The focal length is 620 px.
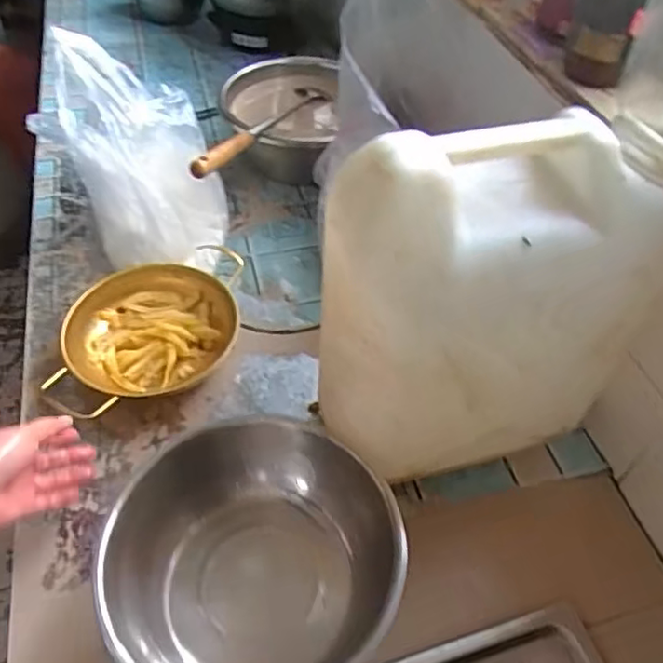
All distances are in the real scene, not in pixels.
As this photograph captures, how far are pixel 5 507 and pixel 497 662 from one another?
412 mm

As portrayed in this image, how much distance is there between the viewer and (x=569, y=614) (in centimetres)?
53.6

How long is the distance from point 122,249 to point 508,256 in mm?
550

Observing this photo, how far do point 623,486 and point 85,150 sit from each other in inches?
26.45

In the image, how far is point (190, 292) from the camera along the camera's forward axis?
744 mm

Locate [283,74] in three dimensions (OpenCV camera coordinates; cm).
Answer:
(-7.7, -41.4, 99.2)

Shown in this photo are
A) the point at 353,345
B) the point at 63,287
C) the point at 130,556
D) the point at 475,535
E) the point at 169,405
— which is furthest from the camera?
the point at 63,287

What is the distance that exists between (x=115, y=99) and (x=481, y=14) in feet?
1.435

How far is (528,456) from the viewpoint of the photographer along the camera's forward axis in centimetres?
63.9

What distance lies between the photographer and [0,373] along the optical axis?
1610 millimetres

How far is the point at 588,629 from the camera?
21.40 inches

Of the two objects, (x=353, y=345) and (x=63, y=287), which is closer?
(x=353, y=345)

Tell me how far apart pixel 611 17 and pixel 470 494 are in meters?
0.451

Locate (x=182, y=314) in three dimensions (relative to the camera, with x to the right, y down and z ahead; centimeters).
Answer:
(-17.9, -2.1, 74.4)

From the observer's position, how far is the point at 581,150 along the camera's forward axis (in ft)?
1.353

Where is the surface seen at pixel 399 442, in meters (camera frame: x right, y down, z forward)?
(0.057, 0.093, 0.525)

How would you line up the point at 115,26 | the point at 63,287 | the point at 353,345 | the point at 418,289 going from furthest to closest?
the point at 115,26 > the point at 63,287 > the point at 353,345 > the point at 418,289

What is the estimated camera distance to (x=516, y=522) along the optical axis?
0.602 m

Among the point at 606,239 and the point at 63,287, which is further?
the point at 63,287

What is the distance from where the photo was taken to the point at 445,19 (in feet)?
2.429

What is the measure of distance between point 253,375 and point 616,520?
40.0cm

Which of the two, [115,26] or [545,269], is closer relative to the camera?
[545,269]

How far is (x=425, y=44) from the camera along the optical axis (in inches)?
31.06
